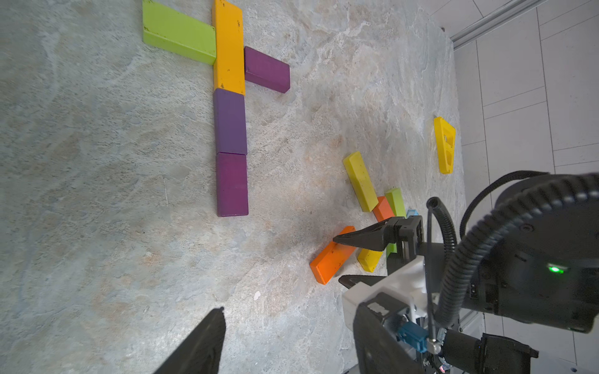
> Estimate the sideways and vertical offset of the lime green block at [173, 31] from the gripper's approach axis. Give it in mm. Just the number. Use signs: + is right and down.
[-104, -127]
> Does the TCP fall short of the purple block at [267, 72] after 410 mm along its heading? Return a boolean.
False
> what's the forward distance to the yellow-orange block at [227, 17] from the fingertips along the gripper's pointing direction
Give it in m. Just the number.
0.208
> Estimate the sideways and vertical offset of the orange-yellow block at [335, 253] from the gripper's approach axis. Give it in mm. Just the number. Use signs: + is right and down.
[59, 100]
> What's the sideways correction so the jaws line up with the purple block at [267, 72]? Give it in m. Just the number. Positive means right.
-0.027
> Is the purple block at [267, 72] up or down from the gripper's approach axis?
up
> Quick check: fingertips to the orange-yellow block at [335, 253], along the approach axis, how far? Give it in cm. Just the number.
15.2
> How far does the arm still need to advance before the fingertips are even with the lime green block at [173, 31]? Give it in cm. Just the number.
16.5
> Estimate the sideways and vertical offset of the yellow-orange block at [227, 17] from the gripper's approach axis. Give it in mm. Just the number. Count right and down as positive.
[-65, -145]
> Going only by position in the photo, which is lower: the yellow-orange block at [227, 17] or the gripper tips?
The gripper tips
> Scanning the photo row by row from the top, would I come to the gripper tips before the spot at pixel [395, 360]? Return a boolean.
True
